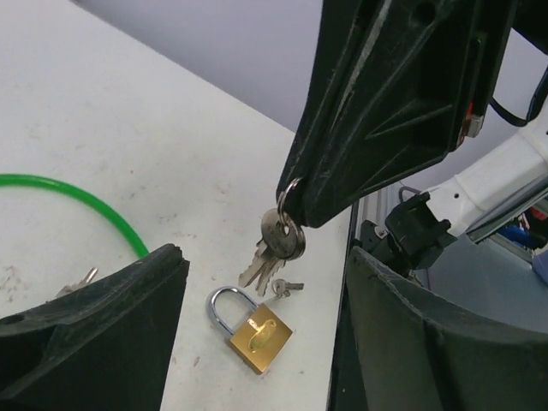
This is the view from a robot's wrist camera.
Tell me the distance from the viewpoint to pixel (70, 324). Around 71 mm.
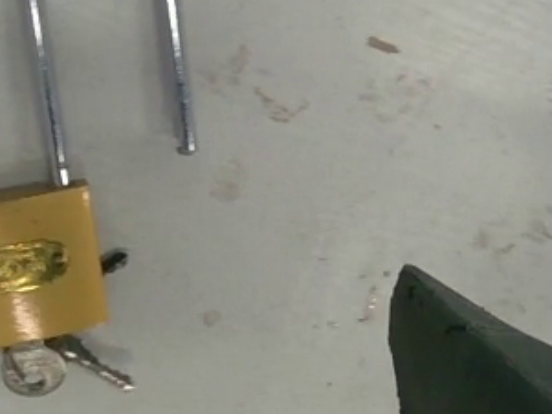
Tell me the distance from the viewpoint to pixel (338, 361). Around 305 mm.
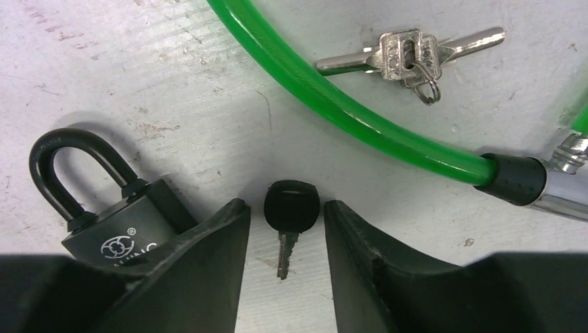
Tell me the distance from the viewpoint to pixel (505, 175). Around 122 mm.
